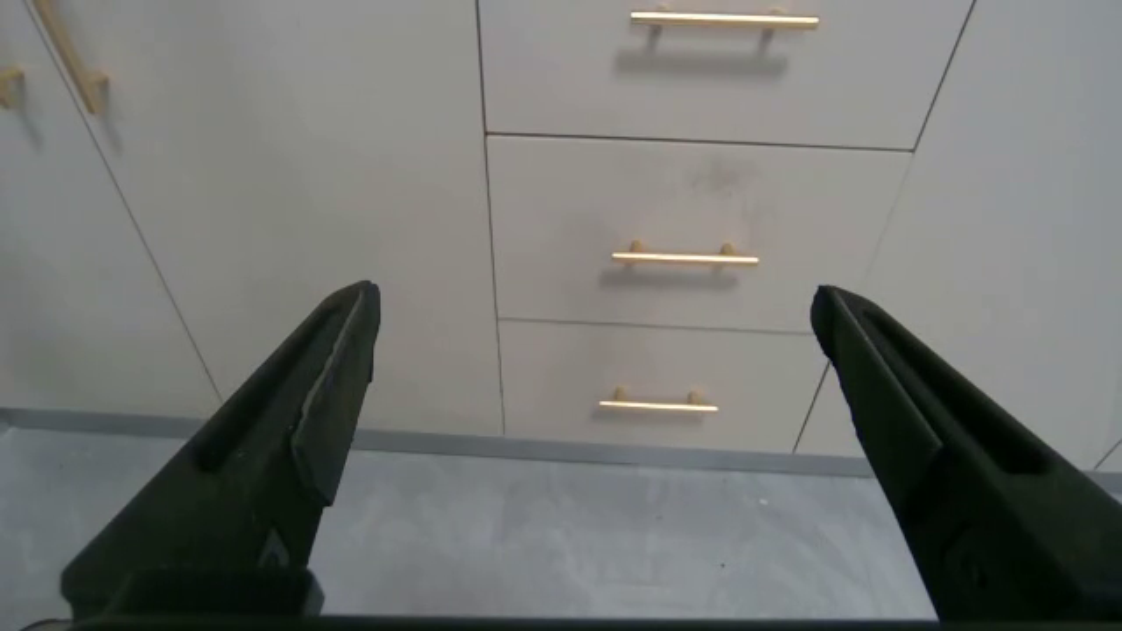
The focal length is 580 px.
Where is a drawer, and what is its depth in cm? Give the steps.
Location: (589, 76)
Opposite edges: (484, 74), (942, 74)
Span in the image = 942 - 484 = 458 px
True span ≈ 39.4 cm
Distance from the camera = focal length × true span / span in the image = 580 × 39.4 / 458 = 49.9 cm
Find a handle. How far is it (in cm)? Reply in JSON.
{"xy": [88, 79], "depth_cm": 52.3}
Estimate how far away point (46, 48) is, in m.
0.516
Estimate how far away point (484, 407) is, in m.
0.758
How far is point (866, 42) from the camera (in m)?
0.476
